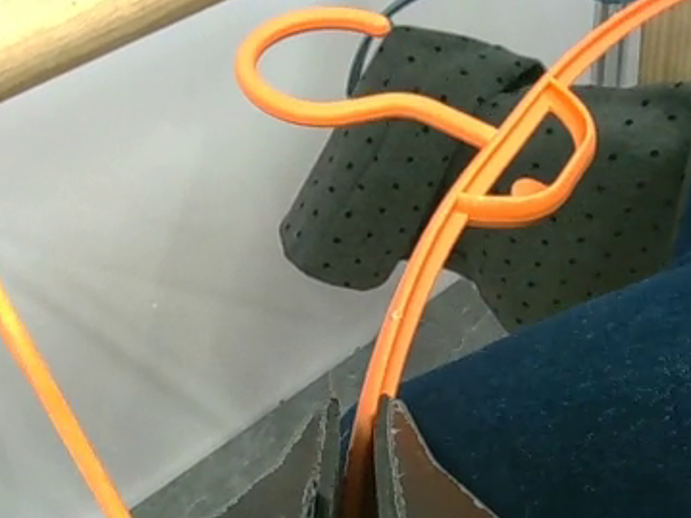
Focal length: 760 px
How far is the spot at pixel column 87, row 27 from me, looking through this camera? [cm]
About 25.6 cm.
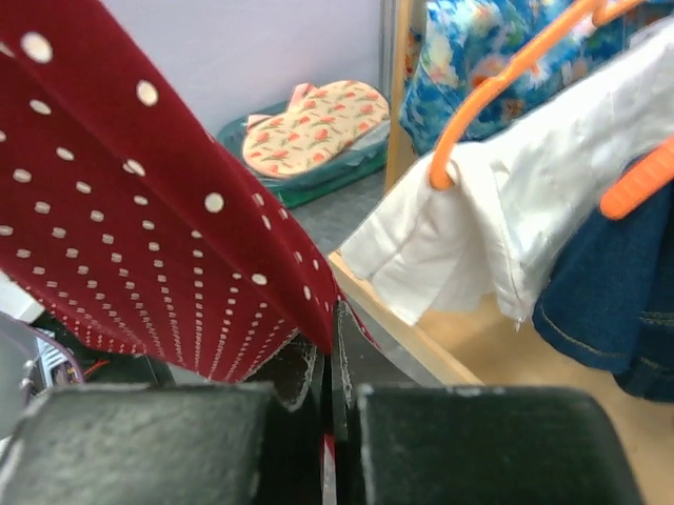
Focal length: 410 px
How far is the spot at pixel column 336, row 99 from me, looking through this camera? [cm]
About 82.3 cm.
